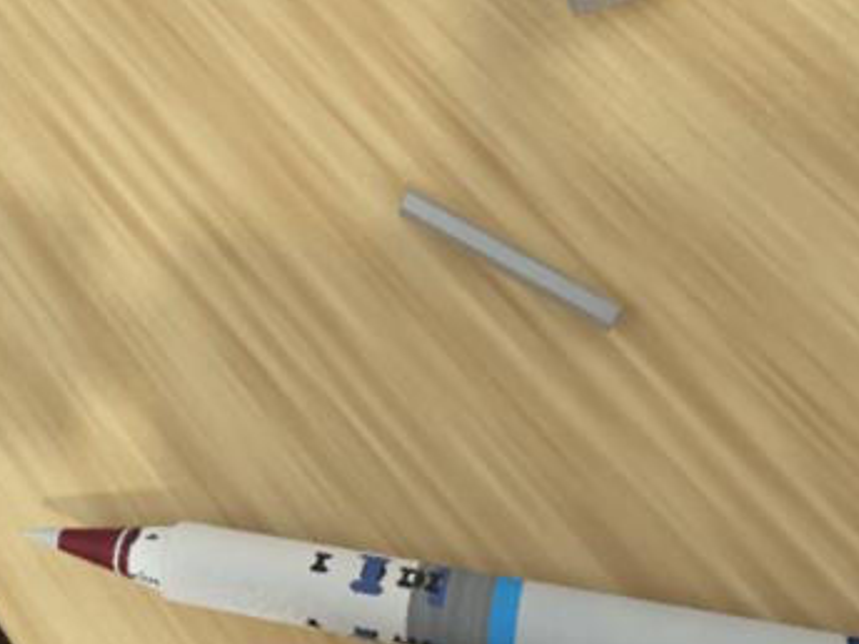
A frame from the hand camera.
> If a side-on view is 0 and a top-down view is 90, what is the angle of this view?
77 deg
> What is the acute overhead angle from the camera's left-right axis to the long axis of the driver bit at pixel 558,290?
32 deg
